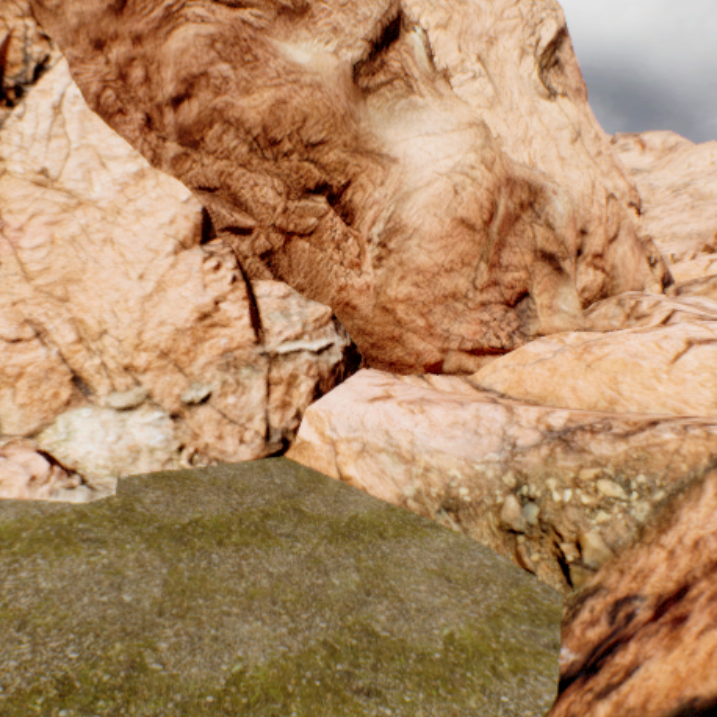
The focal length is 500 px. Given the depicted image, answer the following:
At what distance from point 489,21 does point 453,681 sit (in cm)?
2122

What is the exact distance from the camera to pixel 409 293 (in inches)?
528

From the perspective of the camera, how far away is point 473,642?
7.20 m

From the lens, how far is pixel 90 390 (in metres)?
9.86

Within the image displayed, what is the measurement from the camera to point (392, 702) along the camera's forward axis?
6.03 meters

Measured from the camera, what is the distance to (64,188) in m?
11.7

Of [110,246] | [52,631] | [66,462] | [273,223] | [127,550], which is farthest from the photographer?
[273,223]

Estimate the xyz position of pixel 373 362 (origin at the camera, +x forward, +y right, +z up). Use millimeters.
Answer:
(14652, 394, -72)

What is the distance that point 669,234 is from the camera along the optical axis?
45.6m

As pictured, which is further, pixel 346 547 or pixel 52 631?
pixel 346 547

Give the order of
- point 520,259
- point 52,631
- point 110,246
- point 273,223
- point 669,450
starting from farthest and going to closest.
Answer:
1. point 520,259
2. point 273,223
3. point 110,246
4. point 669,450
5. point 52,631

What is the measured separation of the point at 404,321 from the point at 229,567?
8205 millimetres

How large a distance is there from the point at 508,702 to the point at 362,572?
2.66 metres

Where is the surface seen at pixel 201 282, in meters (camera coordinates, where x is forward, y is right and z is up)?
(11.59, -3.74, 1.82)

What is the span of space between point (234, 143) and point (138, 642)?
1085cm

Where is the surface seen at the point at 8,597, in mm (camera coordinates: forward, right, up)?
(5906, -4180, -2827)

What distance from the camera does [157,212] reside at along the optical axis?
12002mm

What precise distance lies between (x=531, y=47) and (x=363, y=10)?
30.6 ft

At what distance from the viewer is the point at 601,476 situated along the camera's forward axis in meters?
8.68

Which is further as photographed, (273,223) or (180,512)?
(273,223)

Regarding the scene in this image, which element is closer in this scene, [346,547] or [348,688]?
[348,688]

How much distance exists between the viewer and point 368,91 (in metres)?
13.0

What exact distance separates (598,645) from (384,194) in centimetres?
1048
